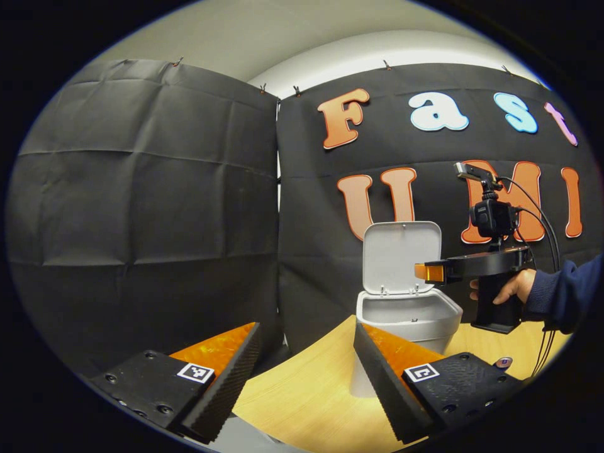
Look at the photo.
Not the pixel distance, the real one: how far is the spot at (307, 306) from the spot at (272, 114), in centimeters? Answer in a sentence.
The distance of the spot at (307, 306) from the spot at (272, 114) is about 127.1 centimeters.

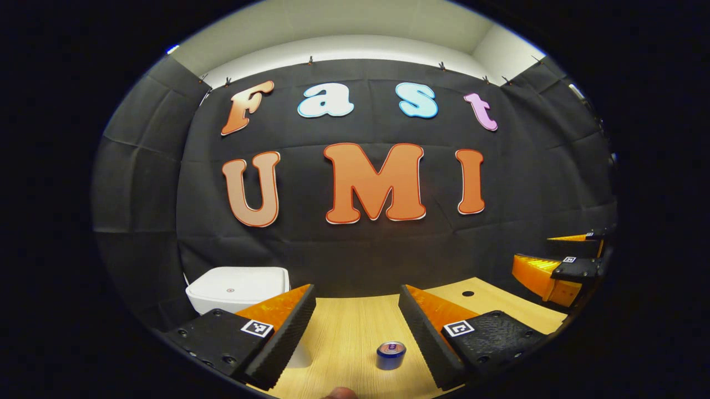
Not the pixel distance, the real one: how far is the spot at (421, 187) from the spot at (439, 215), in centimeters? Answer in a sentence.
The distance of the spot at (421, 187) from the spot at (439, 215) is about 15.2 centimeters.

